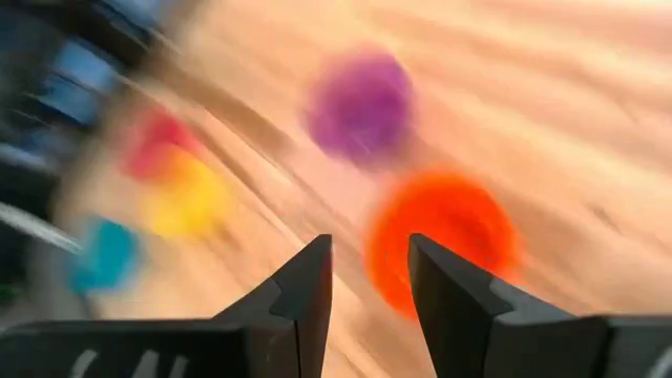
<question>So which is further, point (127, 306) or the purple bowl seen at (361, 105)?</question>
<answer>point (127, 306)</answer>
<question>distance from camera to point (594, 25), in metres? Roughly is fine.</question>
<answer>approx. 0.30 metres</answer>
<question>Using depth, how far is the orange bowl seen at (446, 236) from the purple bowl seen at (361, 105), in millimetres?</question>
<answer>approx. 184 millimetres</answer>
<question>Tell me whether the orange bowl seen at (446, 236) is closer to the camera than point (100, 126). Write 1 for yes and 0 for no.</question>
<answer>1</answer>
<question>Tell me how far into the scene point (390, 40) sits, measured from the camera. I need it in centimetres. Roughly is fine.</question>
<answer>approx. 41 centimetres</answer>
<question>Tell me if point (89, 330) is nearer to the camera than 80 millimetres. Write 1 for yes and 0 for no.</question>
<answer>1</answer>
